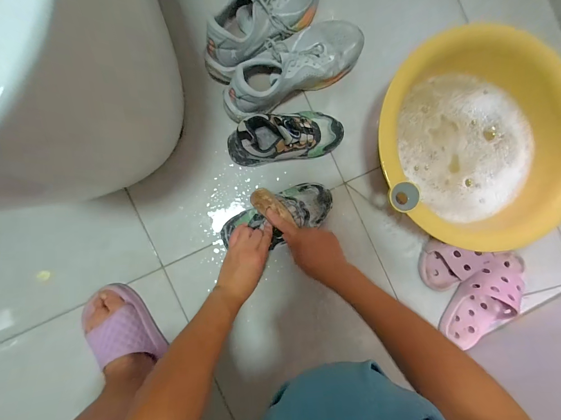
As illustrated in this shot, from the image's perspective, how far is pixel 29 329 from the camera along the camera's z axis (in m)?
0.476

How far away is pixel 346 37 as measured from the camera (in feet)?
1.583

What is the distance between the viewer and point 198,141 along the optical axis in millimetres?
518

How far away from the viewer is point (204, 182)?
52.7 centimetres

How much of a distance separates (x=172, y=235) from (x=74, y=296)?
0.217 metres

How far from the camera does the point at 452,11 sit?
54.7cm

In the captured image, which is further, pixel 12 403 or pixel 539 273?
pixel 539 273

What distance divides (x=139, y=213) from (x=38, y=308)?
247 millimetres

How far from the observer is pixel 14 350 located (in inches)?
18.36

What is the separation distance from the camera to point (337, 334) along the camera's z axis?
522 mm

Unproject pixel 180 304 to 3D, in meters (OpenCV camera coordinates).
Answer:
(-0.193, 0.182, 0.507)

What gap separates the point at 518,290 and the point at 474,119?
34.6 centimetres

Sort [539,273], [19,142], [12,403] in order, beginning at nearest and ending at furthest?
[19,142], [12,403], [539,273]

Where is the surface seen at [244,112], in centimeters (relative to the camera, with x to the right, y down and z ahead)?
(-6.5, -17.7, 48.1)

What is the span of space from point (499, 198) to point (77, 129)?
0.703 meters

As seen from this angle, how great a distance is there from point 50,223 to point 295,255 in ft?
1.441

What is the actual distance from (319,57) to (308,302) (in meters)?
0.469

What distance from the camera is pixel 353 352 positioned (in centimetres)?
50.9

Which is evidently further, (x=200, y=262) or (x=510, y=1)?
(x=510, y=1)

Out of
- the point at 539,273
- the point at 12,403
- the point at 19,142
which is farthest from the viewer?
the point at 539,273

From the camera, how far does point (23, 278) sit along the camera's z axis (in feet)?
1.545

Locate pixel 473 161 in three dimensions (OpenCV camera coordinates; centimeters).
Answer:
(37.0, -9.4, 50.5)

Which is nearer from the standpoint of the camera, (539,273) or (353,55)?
(353,55)
